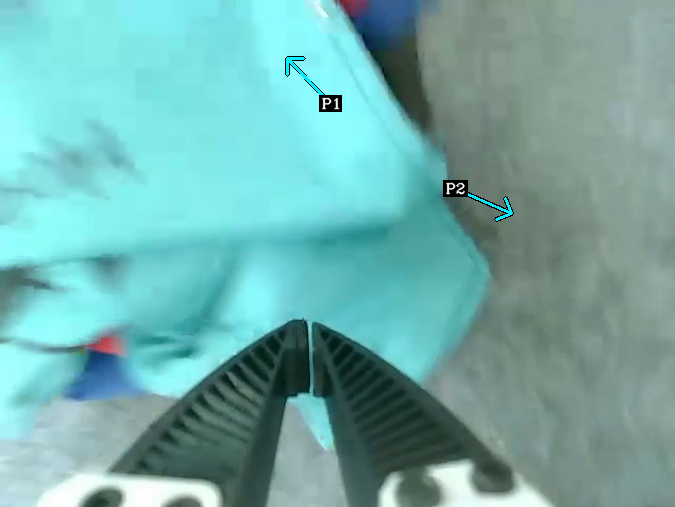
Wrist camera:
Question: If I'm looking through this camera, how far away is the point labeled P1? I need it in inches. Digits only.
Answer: 6.0

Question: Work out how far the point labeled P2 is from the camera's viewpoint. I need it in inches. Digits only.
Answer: 7.9

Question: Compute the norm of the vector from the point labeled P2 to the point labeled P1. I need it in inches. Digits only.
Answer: 4.4

